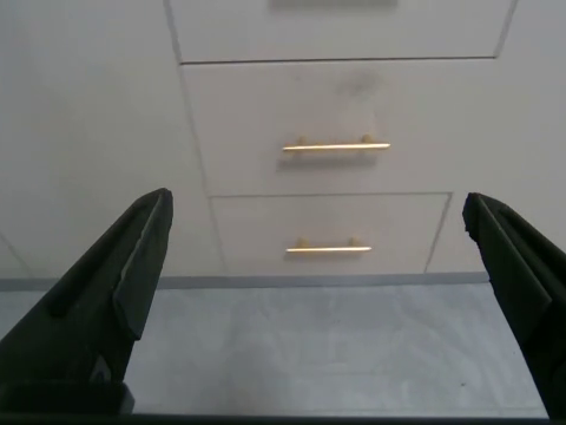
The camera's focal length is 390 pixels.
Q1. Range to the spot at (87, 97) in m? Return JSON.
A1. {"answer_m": 0.530}

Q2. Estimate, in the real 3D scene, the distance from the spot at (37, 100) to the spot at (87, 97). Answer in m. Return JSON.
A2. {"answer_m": 0.071}

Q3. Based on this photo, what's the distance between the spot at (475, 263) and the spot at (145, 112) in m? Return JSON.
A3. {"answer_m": 0.687}

